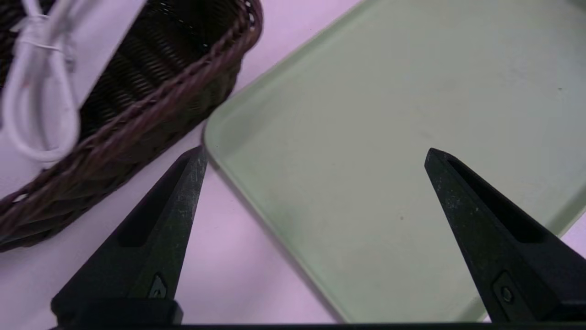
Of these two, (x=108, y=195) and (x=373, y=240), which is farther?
(x=108, y=195)

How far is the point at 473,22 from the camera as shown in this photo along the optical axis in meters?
0.298

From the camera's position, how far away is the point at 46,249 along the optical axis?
0.259 meters

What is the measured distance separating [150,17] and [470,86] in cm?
32.8

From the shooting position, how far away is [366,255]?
9.34 inches

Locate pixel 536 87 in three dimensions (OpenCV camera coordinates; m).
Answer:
(0.227, -0.074, 0.271)

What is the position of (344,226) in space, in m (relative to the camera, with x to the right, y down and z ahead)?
(0.044, 0.049, 0.246)

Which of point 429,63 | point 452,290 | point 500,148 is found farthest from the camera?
point 429,63

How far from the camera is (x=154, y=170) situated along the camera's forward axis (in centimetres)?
27.6

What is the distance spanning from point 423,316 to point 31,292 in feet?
1.054

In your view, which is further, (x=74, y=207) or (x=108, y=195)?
(x=108, y=195)

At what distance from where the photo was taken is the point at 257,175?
0.264 m

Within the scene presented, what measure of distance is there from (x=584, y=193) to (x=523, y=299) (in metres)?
0.249

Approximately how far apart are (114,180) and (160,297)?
0.695 feet

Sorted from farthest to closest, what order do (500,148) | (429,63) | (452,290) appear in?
(429,63), (500,148), (452,290)

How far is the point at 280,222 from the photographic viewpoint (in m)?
0.250

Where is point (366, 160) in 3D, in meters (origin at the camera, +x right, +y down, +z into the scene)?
(0.066, -0.006, 0.262)

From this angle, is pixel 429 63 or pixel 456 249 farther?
pixel 429 63

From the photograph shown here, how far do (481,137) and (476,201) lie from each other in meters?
0.207

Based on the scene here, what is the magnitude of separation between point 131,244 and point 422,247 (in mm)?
222

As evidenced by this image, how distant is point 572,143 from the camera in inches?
9.96

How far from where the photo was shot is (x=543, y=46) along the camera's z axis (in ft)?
0.933

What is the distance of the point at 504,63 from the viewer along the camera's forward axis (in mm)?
282
